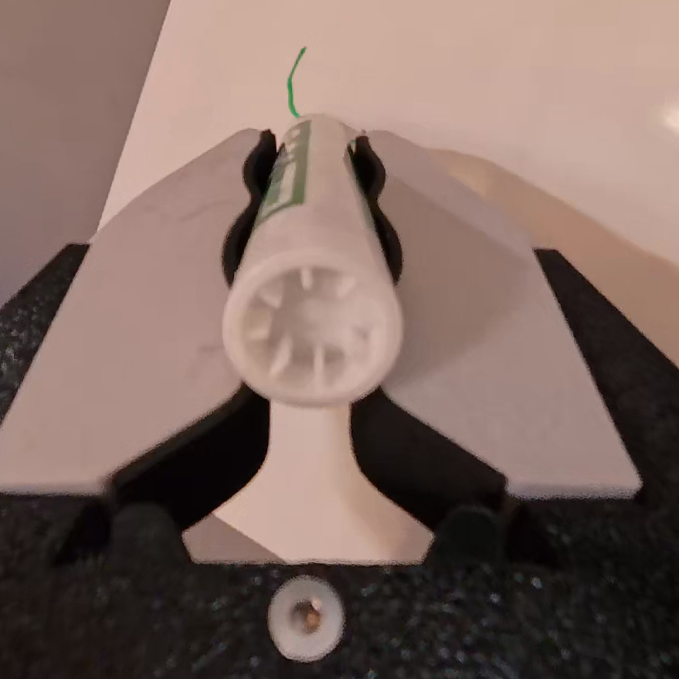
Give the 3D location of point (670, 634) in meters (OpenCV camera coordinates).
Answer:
(0.025, 0.021, 0.057)

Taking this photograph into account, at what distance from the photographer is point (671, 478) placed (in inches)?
2.76

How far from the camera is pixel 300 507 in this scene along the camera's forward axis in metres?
0.181

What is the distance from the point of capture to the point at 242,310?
68 mm

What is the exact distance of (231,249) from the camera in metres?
0.093

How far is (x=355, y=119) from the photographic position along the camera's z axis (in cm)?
16.5

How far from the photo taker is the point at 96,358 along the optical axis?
0.252 ft

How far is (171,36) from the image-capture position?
18.8 cm

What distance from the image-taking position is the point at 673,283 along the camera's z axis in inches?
5.52

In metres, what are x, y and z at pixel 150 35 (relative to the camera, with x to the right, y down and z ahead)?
(-0.066, -0.105, 0.192)

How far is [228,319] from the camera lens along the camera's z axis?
0.223ft
